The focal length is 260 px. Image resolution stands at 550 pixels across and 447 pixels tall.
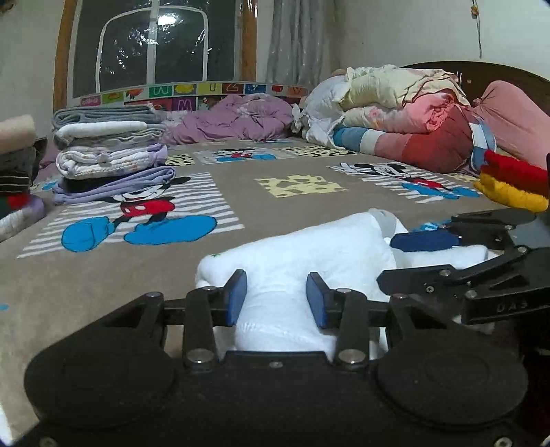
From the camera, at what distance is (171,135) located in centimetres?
126.8

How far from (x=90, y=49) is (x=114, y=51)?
201mm

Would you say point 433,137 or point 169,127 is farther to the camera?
point 169,127

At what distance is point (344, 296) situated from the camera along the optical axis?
0.099 meters

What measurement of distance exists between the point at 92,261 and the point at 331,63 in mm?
2196

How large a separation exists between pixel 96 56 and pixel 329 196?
1.869 meters

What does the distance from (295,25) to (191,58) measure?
83.2 centimetres

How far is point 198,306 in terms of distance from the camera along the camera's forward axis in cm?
8.7

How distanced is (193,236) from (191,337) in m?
0.204

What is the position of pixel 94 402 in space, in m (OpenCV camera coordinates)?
(-0.040, 0.039, 0.034)

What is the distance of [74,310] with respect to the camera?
0.453 ft

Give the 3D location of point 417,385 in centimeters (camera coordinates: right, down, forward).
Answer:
(3.2, 3.7, 4.3)

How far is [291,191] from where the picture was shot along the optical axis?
0.437 metres

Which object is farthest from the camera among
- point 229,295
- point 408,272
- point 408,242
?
point 408,242

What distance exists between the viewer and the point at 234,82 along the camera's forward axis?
1.607 metres

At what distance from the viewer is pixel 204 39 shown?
4.680 feet

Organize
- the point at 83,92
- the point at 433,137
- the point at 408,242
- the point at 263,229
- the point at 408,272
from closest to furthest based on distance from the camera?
1. the point at 408,272
2. the point at 408,242
3. the point at 263,229
4. the point at 433,137
5. the point at 83,92

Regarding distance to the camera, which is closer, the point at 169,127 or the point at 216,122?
the point at 169,127

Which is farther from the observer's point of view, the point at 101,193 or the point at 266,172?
the point at 266,172

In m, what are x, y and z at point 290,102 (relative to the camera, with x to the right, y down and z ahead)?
(0.105, -0.910, 1.808)

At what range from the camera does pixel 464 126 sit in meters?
0.652

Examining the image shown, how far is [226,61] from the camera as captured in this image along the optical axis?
63.27 inches

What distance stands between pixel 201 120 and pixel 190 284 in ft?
4.708
